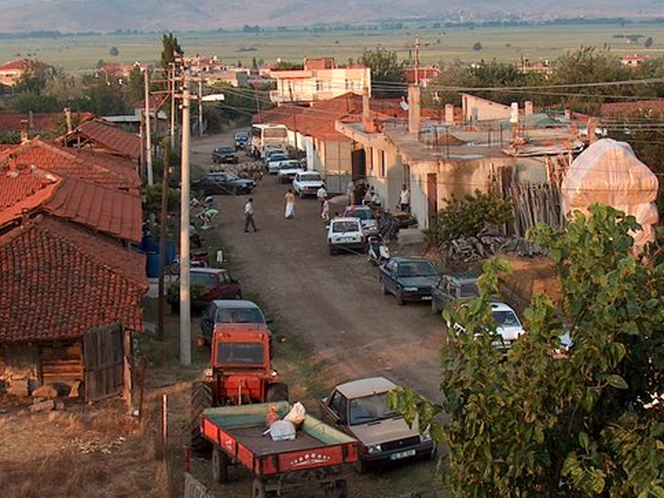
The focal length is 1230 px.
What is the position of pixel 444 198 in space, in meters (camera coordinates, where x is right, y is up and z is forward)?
(3.89, 1.73, 42.17)

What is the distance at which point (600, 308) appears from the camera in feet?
26.8

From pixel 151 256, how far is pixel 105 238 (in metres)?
6.28

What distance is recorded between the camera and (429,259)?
1560 inches

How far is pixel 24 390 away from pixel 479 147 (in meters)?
25.1

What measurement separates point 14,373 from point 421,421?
60.4ft

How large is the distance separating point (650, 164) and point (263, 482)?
93.3 feet

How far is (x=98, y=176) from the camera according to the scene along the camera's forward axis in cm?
4012

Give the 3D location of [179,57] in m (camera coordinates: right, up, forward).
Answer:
(-4.79, 6.05, 38.90)

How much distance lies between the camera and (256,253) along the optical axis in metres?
43.3

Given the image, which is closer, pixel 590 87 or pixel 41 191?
pixel 41 191

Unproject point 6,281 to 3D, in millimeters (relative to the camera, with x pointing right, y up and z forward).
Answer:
(-6694, -659, 25718)

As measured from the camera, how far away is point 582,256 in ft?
28.5

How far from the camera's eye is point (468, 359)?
8.97 m

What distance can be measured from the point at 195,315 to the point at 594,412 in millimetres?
25303

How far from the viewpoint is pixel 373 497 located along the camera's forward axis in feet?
63.3

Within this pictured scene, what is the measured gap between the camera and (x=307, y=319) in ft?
107

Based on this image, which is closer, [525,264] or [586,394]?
[586,394]

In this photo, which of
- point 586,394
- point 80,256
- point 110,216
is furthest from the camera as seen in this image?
point 110,216

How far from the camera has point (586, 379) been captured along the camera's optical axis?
8388mm

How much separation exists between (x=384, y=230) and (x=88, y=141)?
14.8 m

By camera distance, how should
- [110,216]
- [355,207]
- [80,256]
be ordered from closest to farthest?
[80,256] → [110,216] → [355,207]

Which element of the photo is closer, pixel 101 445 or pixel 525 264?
pixel 101 445
